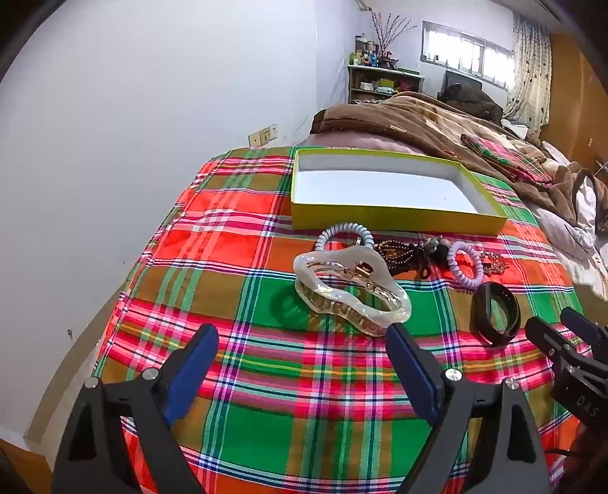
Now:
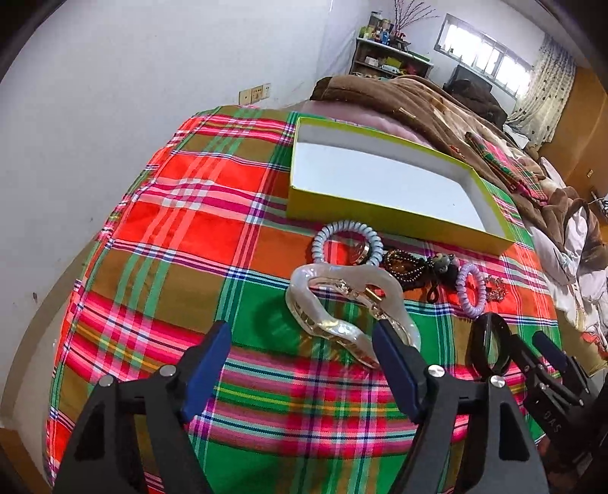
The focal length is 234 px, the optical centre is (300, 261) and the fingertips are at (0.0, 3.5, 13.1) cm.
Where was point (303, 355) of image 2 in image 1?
[312, 330]
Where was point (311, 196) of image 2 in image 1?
[311, 207]
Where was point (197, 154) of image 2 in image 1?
[217, 191]
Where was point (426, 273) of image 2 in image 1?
[417, 255]
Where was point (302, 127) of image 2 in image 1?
[301, 158]
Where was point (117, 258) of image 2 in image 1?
[157, 272]
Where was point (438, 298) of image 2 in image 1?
[432, 275]
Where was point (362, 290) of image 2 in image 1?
[353, 268]
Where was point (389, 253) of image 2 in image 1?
[380, 244]
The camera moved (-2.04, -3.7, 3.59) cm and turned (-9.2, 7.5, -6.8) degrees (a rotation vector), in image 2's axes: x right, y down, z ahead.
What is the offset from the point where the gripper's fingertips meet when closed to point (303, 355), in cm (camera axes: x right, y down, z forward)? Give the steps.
In image 1: (312, 330)
Lens distortion: small
With the camera's turn undone = (312, 330) rotated by (9.2, -7.5, 6.8) degrees = (276, 290)
Disparity in y = 290 - 355 = -65 px
Pixels from centre = 290 - 261 = 29 px
Depth = (focal length * move down - pixels from centre * move ahead) / disparity = (234 * (-3.7) - 29 * 3.59) / (-65) = (-865.8 - 104.11) / (-65) = -969.91 / (-65) = 14.9 cm
Right of the camera ~ 0.2 cm
Down from the camera ~ 6.3 cm
From the fingertips = (right, down, depth) - fingertips = (0.2, 6.3, 14.9) - (0.0, 3.5, 13.1) = (0.2, 2.8, 1.8) cm
Is that point where the fingertips would close? no
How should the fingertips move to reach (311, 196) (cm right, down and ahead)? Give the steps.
In image 1: (311, 207)
Lens distortion: small
With the camera's turn undone = (311, 207) rotated by (9.2, -7.5, 6.8) degrees = (289, 165)
Disparity in y = 165 - 196 = -31 px
Pixels from centre = 165 - 261 = -96 px
Depth = (focal length * move down - pixels from centre * move ahead) / disparity = (234 * (-3.7) - (-96) * 3.59) / (-31) = (-865.8 - (-344.64)) / (-31) = -521.16 / (-31) = 16.8 cm
Right of the camera = (x - centre x) * depth / focal length = (311 - 300) * 16.8 / 234 = 0.8 cm
Down from the camera = (y - centre y) * depth / focal length = (196 - 261) * 16.8 / 234 = -4.7 cm
From the fingertips = (right, down, depth) - fingertips = (0.8, -4.7, 16.8) - (0.0, 3.5, 13.1) = (0.8, -8.2, 3.7) cm
Is that point where the fingertips would close? no
